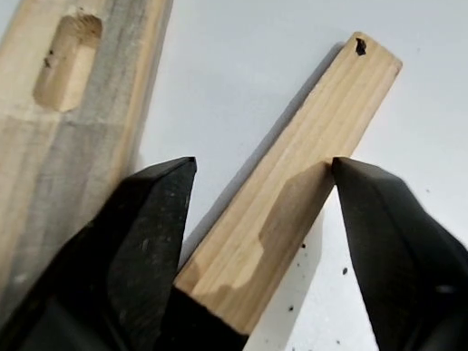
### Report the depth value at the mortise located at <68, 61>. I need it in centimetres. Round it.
10 centimetres

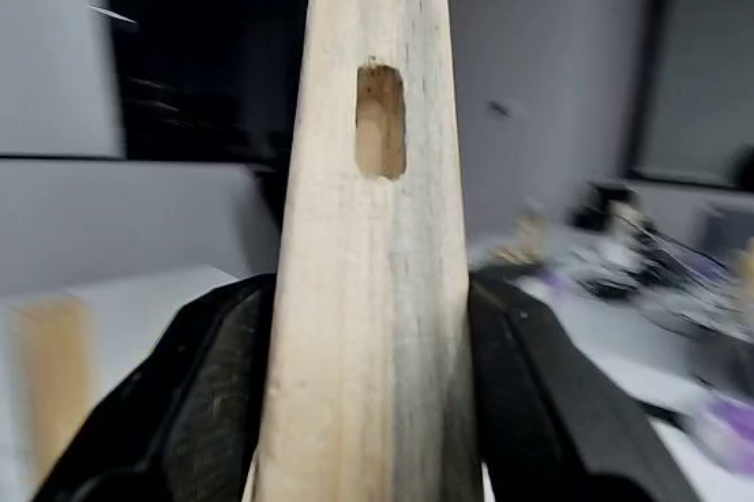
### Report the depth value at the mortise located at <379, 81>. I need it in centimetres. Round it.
10 centimetres

